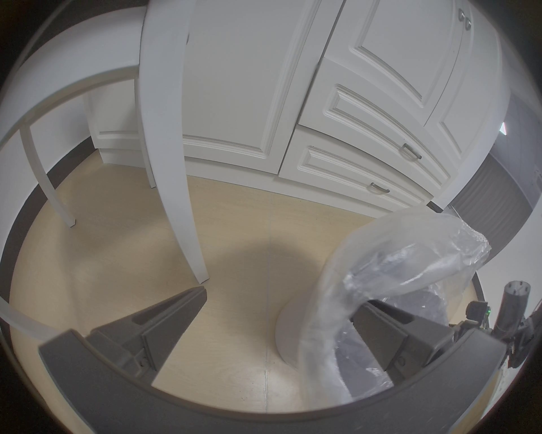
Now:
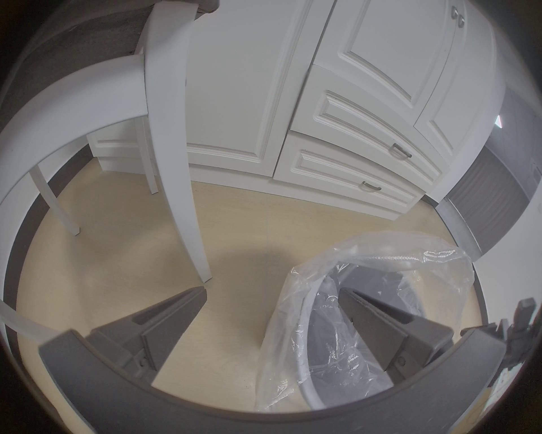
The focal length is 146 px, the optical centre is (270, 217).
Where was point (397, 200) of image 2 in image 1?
[404, 204]
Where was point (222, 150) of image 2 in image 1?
[226, 144]
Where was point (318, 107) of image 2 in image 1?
[328, 102]
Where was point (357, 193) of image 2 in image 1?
[365, 195]
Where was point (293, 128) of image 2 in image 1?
[301, 122]
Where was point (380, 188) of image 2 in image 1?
[389, 190]
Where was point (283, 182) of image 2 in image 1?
[289, 180]
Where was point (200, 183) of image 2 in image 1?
[201, 179]
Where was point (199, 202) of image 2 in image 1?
[200, 198]
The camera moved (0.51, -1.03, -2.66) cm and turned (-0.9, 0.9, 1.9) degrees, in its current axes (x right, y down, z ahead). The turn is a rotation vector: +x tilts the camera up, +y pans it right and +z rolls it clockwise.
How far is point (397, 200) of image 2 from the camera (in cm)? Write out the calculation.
In image 1: (404, 204)
Lens distortion: too large to triangulate
Estimated depth ≈ 58.4 cm
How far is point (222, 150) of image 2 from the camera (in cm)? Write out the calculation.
In image 1: (226, 144)
Lens distortion: too large to triangulate
Estimated depth ≈ 42.4 cm
